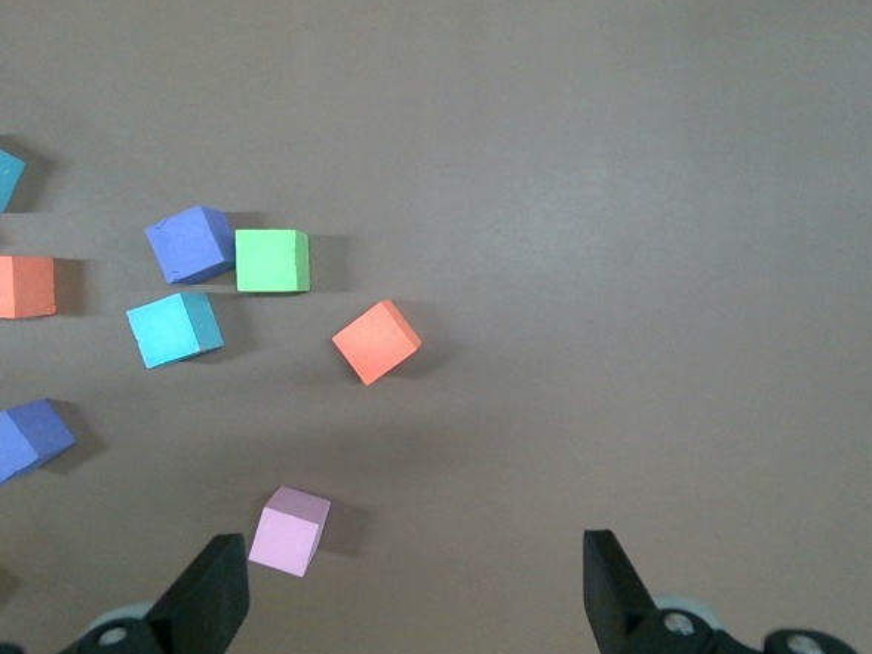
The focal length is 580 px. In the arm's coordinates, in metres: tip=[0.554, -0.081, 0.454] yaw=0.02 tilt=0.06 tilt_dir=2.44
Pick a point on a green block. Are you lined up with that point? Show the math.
Green block: pixel (270, 255)
Going straight down, the gripper lands at: (459, 354)
Error right in the picture ≈ -0.181 m
Error up in the picture ≈ 0.106 m
Picture right, in the arm's axes = (cos(yaw), sin(yaw)) = (cos(0.02), sin(0.02)) = (1.000, 0.020)
Picture up, in the arm's axes = (-sin(yaw), cos(yaw)) = (-0.020, 1.000)
Move = error right × picture right + error up × picture up = -0.181 × (1.000, 0.020) + 0.106 × (-0.020, 1.000) = (-0.183, 0.102) m
New position = tip + move = (0.554, -0.081) + (-0.183, 0.102) = (0.371, 0.021) m
Distance to move = √((-0.183)² + 0.102²) = 0.210 m
Lined up (within 0.02 m)? 0.210 ≥ 0.02, so no
